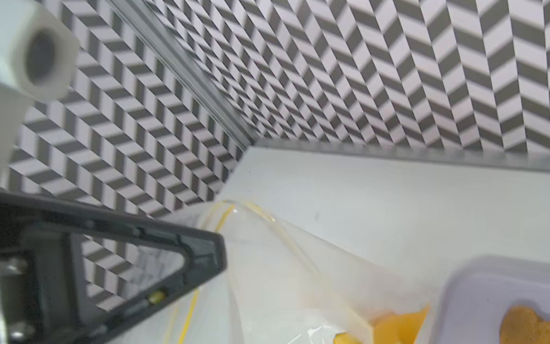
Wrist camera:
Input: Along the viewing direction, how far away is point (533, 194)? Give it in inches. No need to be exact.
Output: 14 in
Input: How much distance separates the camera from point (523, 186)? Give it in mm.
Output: 356 mm
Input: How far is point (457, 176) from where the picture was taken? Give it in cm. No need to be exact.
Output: 41 cm
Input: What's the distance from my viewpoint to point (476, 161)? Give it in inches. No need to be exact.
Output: 16 in
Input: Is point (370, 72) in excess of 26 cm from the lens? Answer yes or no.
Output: yes
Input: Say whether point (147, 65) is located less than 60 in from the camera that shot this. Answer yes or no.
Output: yes
